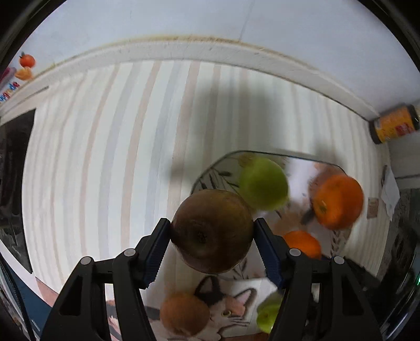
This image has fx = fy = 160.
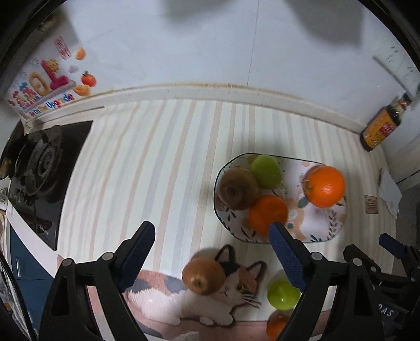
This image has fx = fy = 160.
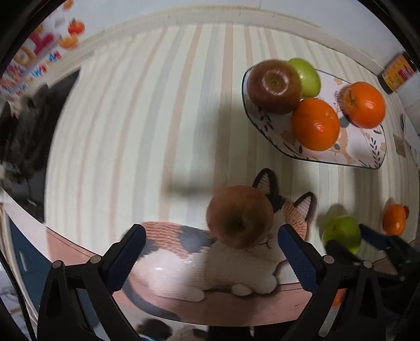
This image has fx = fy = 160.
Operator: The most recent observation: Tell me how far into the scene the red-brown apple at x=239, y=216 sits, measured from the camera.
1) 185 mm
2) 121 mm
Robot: 2
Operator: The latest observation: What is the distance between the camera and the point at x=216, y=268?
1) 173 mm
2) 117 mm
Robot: 1
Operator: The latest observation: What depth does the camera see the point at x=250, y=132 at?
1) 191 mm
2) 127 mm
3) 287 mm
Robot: 1
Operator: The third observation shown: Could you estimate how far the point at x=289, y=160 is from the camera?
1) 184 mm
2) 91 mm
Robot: 1
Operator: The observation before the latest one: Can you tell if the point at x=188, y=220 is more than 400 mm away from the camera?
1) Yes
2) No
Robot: 2
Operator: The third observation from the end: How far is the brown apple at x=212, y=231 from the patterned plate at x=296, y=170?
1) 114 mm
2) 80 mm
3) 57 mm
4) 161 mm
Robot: 4
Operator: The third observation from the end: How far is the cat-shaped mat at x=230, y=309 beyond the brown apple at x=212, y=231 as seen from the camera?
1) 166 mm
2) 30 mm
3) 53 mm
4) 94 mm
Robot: 4
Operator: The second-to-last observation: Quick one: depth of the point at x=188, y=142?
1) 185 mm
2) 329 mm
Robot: 2
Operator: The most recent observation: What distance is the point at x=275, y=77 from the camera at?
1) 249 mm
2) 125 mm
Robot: 2
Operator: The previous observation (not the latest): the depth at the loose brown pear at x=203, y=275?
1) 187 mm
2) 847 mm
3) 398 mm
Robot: 1
